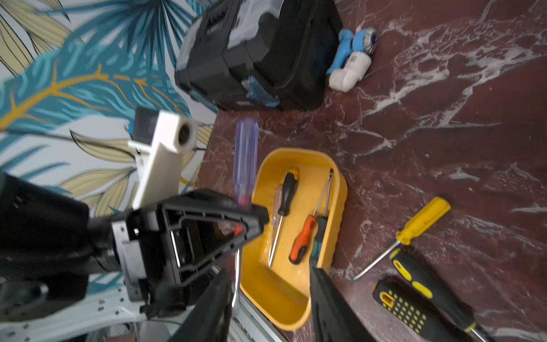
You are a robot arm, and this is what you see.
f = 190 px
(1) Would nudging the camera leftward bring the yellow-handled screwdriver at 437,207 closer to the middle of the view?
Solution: No
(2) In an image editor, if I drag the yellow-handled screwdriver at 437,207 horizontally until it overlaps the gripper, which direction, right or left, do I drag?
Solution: Left
